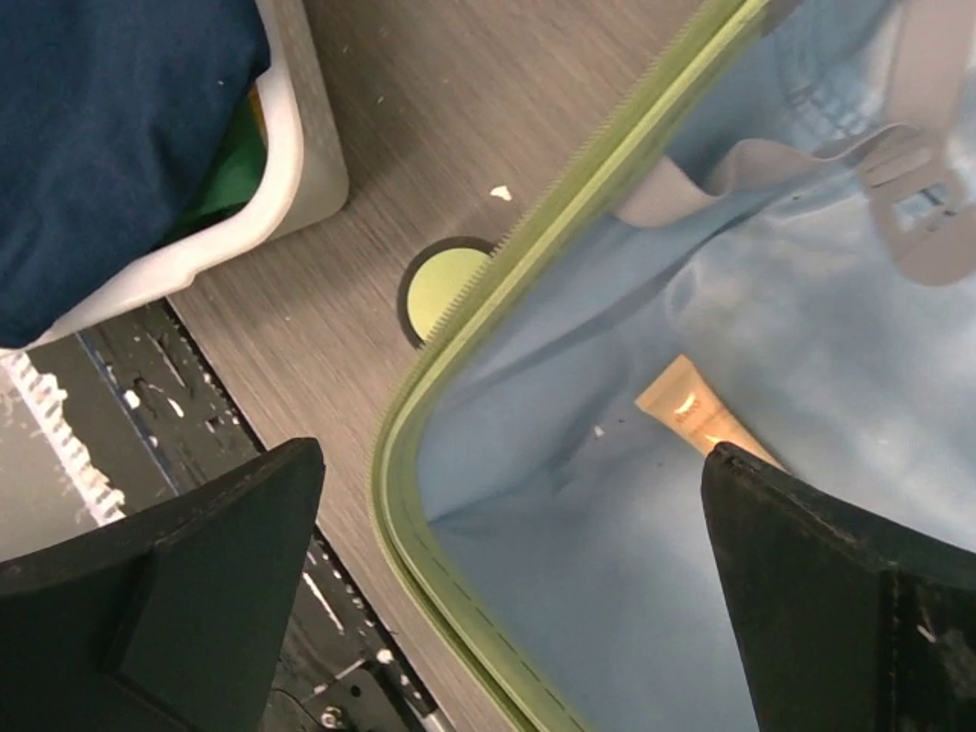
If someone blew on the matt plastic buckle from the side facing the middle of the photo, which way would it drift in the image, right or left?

right

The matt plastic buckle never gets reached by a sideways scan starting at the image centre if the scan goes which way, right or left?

left

